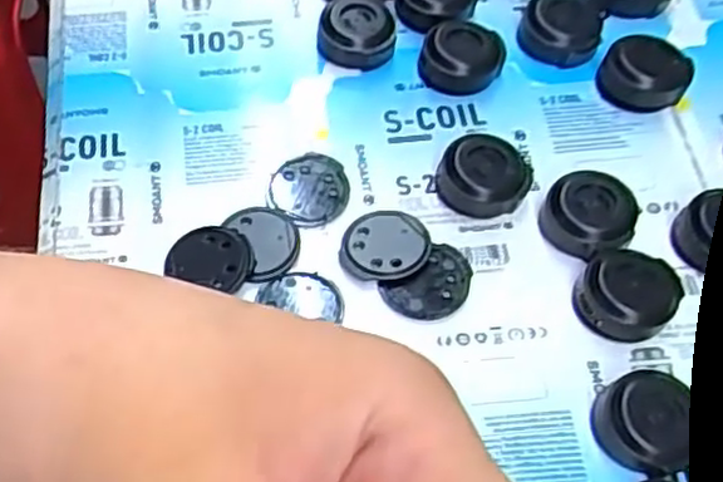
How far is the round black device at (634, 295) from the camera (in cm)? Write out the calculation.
Endpoints: (572, 295), (683, 295)
True span ≈ 3.6 cm
Apparent span = 683 - 572 = 111 px
Focal length ≈ 830 px
Distance from the camera = focal length × true span / apparent span = 830 × 3.6 / 111 = 26.9 cm
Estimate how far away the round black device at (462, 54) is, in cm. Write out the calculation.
Endpoints: (418, 58), (505, 58)
True span ≈ 3.3 cm
Apparent span = 505 - 418 = 87 px
Distance from the camera = focal length × true span / apparent span = 830 × 3.3 / 87 = 31.5 cm
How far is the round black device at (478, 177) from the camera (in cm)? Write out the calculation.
Endpoints: (435, 176), (533, 176)
True span ≈ 3.5 cm
Apparent span = 533 - 435 = 98 px
Distance from the camera = focal length × true span / apparent span = 830 × 3.5 / 98 = 29.6 cm
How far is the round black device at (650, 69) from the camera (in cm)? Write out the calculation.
Endpoints: (595, 74), (694, 74)
True span ≈ 3.7 cm
Apparent span = 694 - 595 = 99 px
Distance from the camera = focal length × true span / apparent span = 830 × 3.7 / 99 = 31.0 cm
